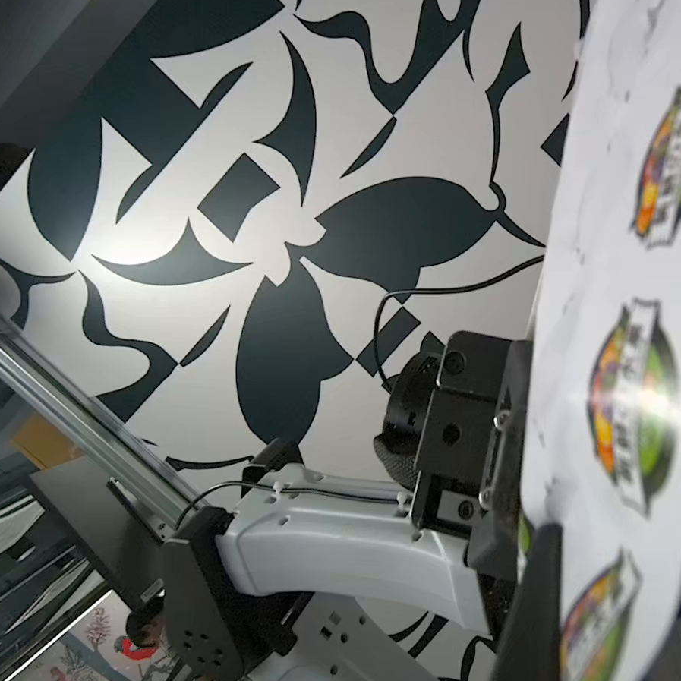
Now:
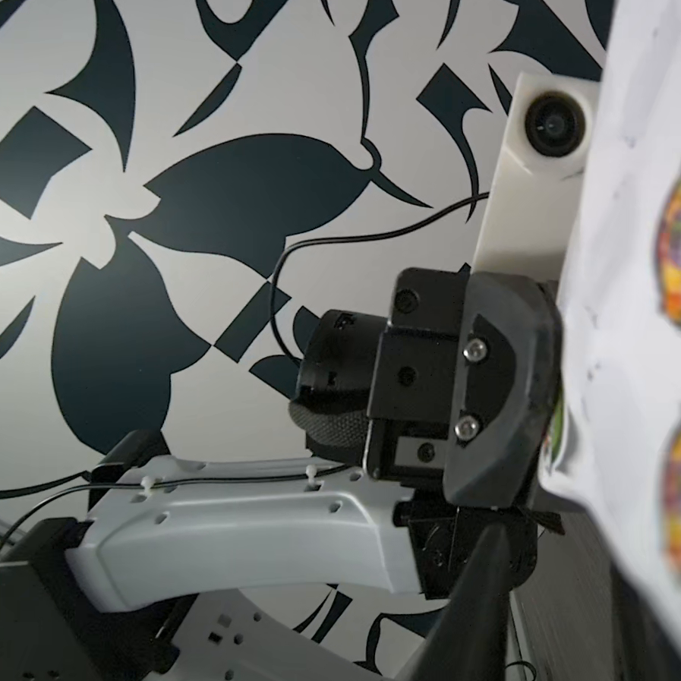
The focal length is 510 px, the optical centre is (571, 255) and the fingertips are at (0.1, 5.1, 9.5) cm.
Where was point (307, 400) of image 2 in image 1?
[388, 437]
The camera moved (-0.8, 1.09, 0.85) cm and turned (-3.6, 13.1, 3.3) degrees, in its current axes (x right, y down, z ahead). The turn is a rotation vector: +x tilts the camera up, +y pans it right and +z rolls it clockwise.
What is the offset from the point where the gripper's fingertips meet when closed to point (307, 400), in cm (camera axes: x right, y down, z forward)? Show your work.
In image 1: (388, 437)
Lens distortion: small, but non-square pixels can throw off triangulation
Estimated depth ≈ 21.9 cm
Right of the camera ≈ -11.3 cm
Down from the camera ≈ 5.8 cm
Offset = (right, down, depth) - fingertips = (-11.3, 5.8, 21.9) - (0.1, 5.1, 9.5) = (-11.4, 0.7, 12.4) cm
Between the fingers? no
